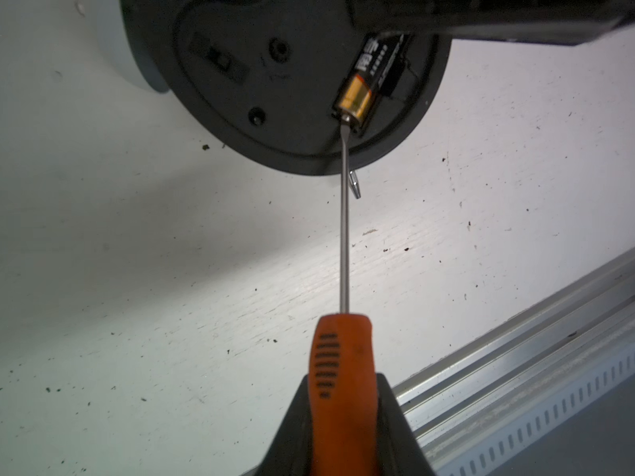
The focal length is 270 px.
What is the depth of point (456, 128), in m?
0.18
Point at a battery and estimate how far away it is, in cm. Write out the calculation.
Position in the image: (383, 48)
Edge pixels: (353, 67), (382, 83)
Size in pixels = √((382 − 353)² + (83 − 67)²) = 33 px
True size ≈ 1.3 cm
Depth = focal length × true size / size in pixels = 270 × 1.3 / 33 = 10.6 cm
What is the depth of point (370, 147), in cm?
11.3
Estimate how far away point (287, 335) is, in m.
0.18
